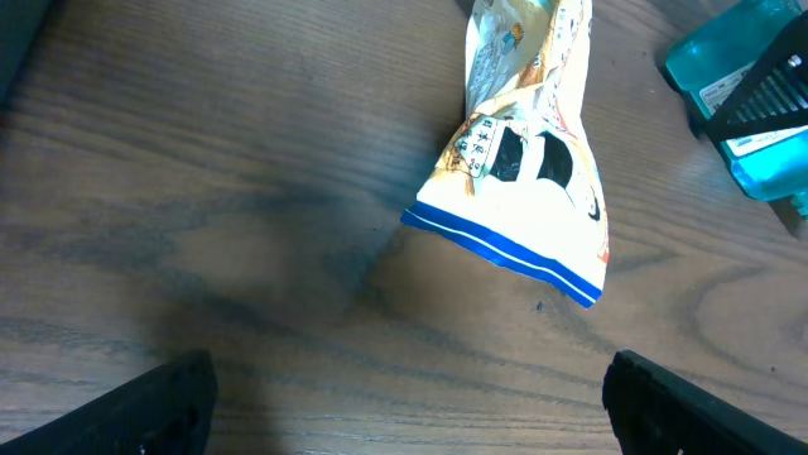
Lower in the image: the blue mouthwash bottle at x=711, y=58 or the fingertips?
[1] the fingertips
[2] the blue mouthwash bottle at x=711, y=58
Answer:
1
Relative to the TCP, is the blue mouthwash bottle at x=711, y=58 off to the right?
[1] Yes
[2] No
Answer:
1
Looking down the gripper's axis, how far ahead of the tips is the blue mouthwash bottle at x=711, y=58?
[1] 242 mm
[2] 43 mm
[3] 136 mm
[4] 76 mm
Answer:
1
